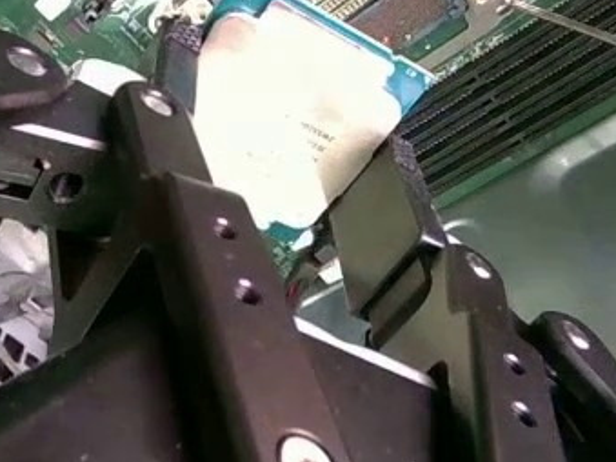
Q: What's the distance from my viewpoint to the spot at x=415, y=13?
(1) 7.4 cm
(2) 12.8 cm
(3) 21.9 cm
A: 3
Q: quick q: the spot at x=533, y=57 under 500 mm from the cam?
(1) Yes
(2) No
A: 1
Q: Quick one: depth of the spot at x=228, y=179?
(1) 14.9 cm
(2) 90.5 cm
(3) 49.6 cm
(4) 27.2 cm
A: 1
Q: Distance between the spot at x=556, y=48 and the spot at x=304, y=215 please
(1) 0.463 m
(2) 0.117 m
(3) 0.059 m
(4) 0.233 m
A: 2
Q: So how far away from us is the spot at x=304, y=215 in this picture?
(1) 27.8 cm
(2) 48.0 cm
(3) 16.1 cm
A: 3
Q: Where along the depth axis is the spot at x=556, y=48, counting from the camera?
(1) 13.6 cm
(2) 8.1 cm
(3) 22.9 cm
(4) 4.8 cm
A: 3
